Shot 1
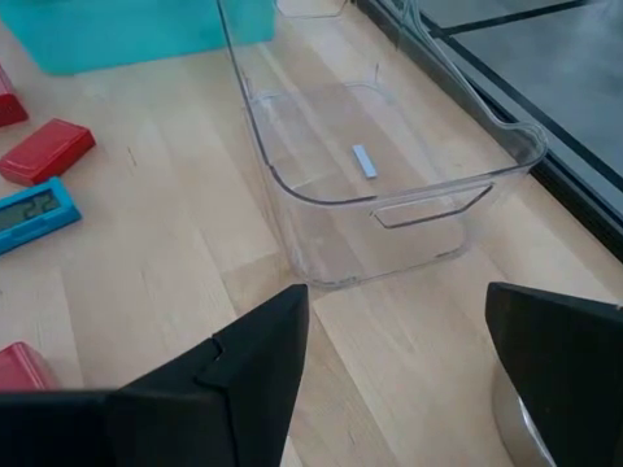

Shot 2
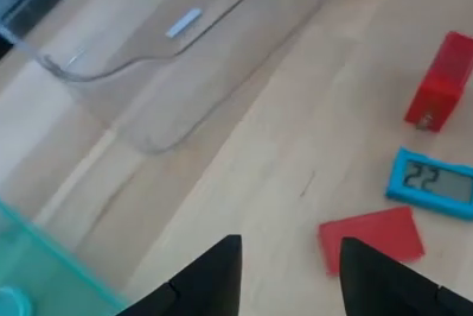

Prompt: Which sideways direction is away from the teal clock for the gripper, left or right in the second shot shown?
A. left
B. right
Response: A. left

